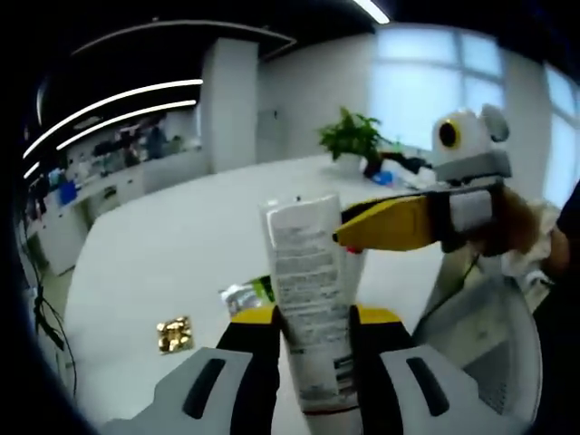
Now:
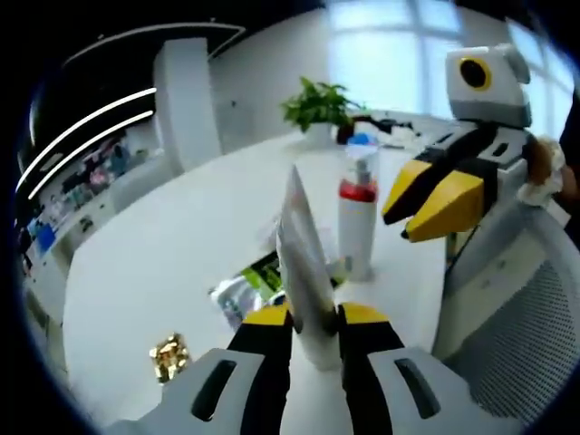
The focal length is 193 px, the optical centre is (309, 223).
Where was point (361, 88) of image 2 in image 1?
[398, 121]
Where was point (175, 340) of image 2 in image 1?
[182, 321]
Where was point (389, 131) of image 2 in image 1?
[415, 171]
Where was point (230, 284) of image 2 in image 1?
[239, 289]
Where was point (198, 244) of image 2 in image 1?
[218, 247]
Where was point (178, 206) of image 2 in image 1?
[205, 206]
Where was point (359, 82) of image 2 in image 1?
[398, 114]
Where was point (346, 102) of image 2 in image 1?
[378, 138]
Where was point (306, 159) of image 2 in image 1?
[332, 187]
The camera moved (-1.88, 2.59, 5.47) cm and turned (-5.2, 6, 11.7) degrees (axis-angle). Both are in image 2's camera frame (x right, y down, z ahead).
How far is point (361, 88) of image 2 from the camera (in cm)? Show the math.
In image 1: (398, 121)
Lens distortion: too large to triangulate
Depth by eye ≈ 169.1 cm
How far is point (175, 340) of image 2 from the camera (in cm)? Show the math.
In image 1: (182, 321)
Lens distortion: too large to triangulate
Depth by eye ≈ 17.0 cm
